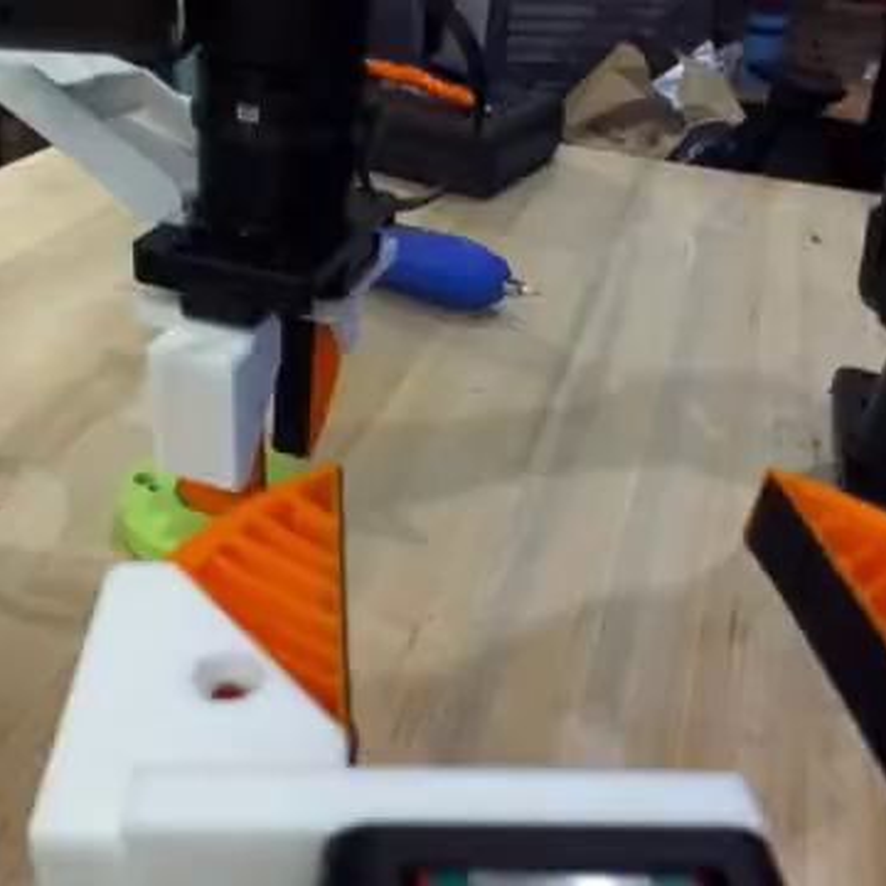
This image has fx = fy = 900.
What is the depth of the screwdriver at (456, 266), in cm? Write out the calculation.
Physical size ≈ 4.9 cm
Edge pixels: (448, 309), (462, 236)
Apparent size = √((462 - 448)² + (309 - 236)²) = 74 px
Depth = focal length · physical size / apparent size = 900 · 4.9 / 74 = 59.6 cm
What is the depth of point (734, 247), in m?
0.733
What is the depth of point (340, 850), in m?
0.106
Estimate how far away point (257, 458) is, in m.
0.362
